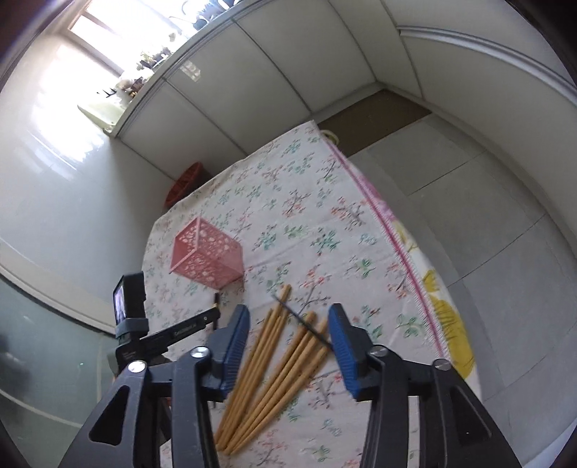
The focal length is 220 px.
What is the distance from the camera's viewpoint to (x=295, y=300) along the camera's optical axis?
0.891 ft

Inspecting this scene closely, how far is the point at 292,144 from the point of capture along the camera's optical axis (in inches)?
17.22

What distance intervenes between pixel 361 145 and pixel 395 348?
814 mm

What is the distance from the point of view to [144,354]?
0.180 metres

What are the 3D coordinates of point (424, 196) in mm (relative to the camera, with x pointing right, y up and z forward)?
(390, 164, 543)

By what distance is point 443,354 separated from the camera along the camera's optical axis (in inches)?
5.70

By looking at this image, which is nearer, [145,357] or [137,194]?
[145,357]

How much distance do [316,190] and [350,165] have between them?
0.245ft

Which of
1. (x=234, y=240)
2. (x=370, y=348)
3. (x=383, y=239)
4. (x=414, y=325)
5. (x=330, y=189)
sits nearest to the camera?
(x=370, y=348)

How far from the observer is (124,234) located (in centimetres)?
67.1

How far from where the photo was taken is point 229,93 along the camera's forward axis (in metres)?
0.777

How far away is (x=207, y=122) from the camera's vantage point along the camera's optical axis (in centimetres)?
86.4

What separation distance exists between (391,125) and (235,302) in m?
0.877

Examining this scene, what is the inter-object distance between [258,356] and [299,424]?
0.337ft

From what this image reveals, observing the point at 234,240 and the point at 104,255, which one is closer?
the point at 234,240

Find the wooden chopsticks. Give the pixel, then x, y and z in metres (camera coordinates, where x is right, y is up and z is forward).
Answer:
(281,370), at (-0.010, -0.137, 0.234)

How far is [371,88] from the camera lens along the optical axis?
0.853m

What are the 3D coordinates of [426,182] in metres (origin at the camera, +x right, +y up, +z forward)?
(0.412, 0.213, 0.555)
